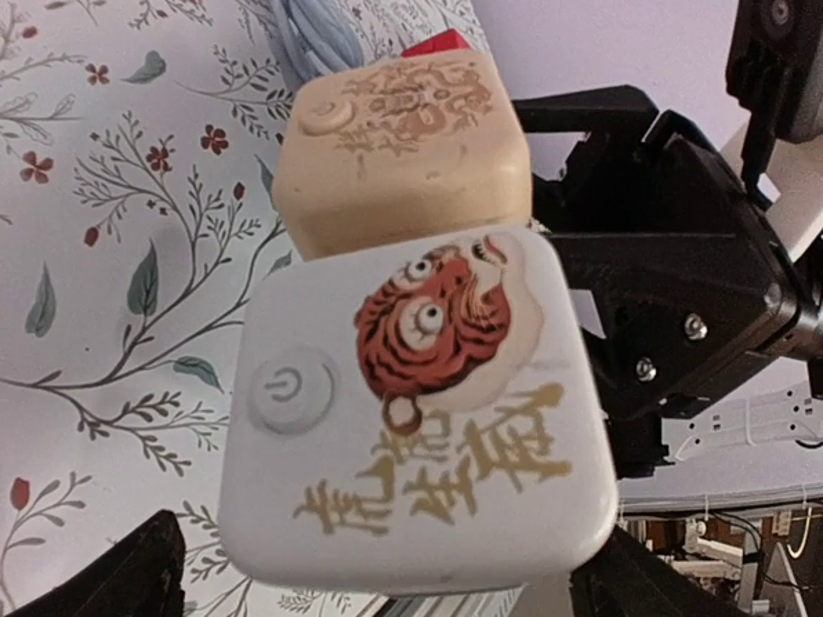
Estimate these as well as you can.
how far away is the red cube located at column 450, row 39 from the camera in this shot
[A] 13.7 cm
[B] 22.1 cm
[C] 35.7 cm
C
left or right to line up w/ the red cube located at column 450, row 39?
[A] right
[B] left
A
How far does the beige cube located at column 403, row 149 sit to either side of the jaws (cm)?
Right: 0.5 cm.
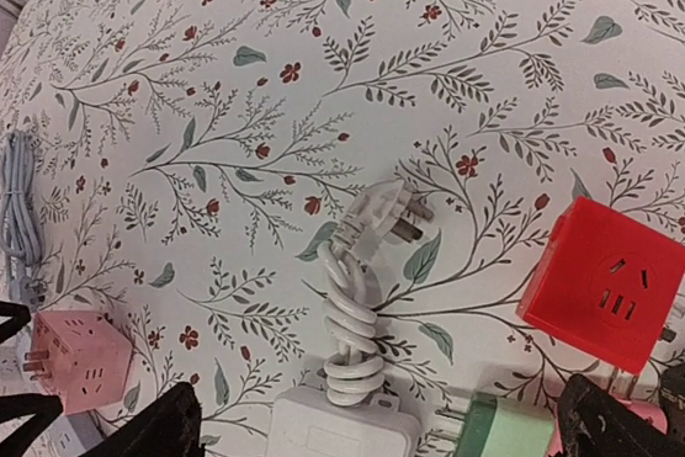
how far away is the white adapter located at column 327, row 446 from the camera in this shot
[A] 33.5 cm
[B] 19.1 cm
B
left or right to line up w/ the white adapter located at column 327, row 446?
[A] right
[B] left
B
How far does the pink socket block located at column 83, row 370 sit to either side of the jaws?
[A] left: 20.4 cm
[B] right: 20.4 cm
A
